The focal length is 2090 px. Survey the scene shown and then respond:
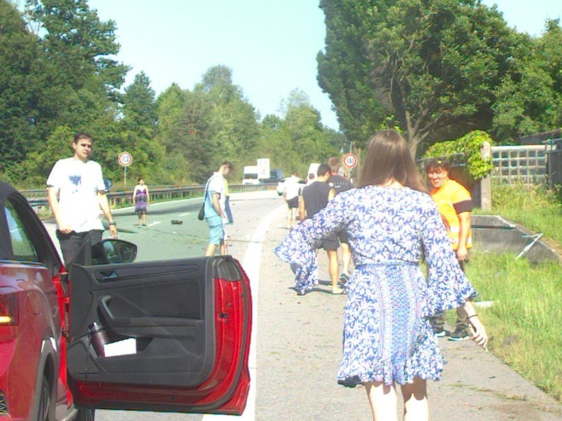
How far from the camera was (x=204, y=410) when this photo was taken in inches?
417

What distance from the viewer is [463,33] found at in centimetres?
5437

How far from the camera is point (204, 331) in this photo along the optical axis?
1040 cm

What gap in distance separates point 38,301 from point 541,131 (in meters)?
46.4

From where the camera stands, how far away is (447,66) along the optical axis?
5658 centimetres

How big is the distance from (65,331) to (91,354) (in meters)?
1.58

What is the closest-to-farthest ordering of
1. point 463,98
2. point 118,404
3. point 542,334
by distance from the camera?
point 118,404, point 542,334, point 463,98

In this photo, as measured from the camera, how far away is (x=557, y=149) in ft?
156

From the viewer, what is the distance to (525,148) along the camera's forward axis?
156ft

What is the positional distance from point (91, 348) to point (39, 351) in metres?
2.17

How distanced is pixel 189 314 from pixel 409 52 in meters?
45.8

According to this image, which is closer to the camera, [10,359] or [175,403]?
[10,359]

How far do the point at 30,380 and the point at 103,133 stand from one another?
12979 mm

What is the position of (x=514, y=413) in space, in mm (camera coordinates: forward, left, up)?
(13544, -1514, -1308)

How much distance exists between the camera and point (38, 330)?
28.9 feet

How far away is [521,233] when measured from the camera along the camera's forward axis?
36554 millimetres

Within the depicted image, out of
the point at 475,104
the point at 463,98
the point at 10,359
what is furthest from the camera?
the point at 463,98

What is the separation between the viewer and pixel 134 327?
1066 centimetres

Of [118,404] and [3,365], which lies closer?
[3,365]

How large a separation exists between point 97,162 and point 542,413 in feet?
28.9

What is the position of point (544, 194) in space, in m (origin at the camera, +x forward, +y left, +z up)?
(43.45, -5.49, 0.32)

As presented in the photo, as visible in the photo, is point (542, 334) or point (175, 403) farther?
point (542, 334)

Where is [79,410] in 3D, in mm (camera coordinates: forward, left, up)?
(9876, 953, -943)
